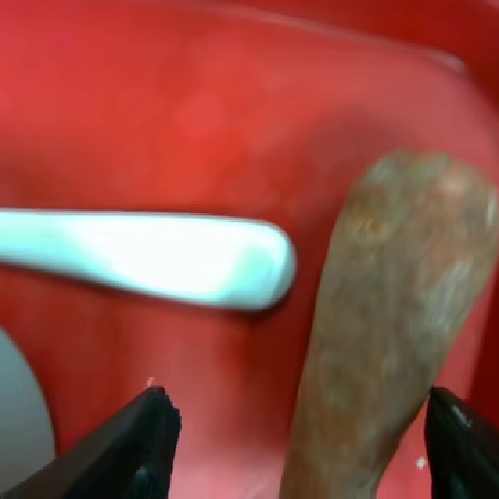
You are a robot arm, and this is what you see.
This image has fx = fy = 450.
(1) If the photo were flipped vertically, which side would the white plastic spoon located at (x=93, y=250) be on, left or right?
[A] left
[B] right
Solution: A
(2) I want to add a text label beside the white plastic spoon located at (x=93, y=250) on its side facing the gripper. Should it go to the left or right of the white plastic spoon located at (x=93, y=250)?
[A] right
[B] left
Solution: A
